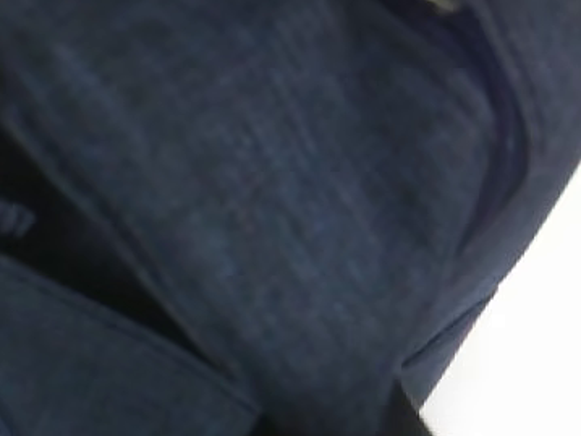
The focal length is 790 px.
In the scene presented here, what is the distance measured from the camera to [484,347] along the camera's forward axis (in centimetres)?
26.8

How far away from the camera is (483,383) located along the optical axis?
0.262 metres

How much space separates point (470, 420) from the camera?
0.254m

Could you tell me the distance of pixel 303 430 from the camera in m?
0.098
